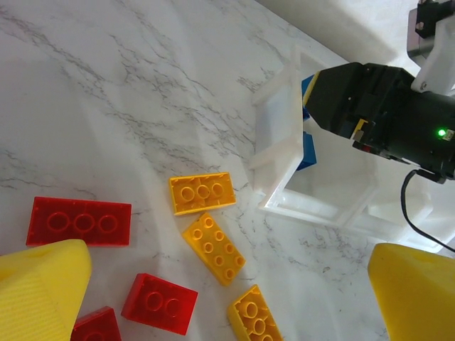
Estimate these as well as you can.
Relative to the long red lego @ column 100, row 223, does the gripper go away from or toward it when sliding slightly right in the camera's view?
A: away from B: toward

A

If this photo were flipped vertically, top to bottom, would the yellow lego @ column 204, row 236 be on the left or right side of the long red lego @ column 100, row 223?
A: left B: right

B

